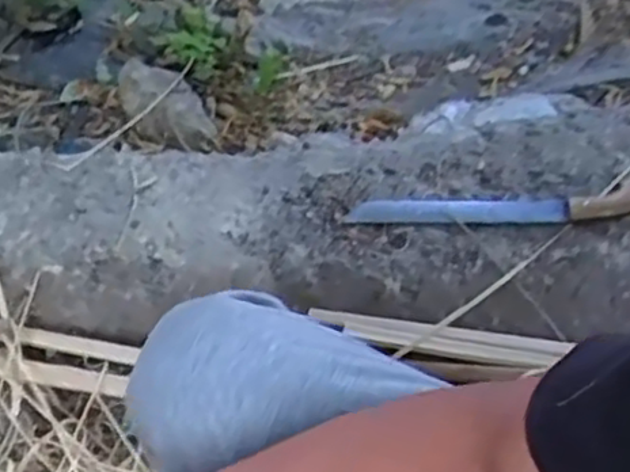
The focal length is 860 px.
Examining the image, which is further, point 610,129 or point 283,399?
point 610,129

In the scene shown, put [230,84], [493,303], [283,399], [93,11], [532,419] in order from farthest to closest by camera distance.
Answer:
[93,11]
[230,84]
[493,303]
[283,399]
[532,419]

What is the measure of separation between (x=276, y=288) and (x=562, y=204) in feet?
1.047

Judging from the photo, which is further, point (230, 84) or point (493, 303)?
point (230, 84)

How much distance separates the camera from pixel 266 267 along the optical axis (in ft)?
3.022

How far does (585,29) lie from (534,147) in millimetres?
492

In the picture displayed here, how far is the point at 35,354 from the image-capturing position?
91.2cm

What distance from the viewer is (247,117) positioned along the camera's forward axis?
4.343ft

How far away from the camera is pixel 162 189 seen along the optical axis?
3.152ft

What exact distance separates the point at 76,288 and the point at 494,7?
866 mm

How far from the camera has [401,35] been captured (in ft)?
4.664

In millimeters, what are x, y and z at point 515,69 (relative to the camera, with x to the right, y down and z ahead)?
(309, -257, 1335)

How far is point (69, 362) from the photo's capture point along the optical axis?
2.984 feet

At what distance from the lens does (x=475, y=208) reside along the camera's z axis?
36.78 inches

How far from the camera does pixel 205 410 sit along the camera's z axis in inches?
18.39

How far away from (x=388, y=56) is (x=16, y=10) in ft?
2.282

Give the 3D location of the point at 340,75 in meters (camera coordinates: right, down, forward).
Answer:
(0.040, -0.255, 1.370)

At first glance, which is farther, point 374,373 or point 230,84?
point 230,84

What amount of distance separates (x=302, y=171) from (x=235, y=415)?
20.56 inches

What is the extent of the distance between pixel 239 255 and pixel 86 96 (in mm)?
548

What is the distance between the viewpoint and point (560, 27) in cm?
138.4

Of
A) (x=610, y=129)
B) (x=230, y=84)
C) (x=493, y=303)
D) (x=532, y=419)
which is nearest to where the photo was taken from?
(x=532, y=419)

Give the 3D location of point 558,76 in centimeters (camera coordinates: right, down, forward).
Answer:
(36.5, -23.9, 129.5)
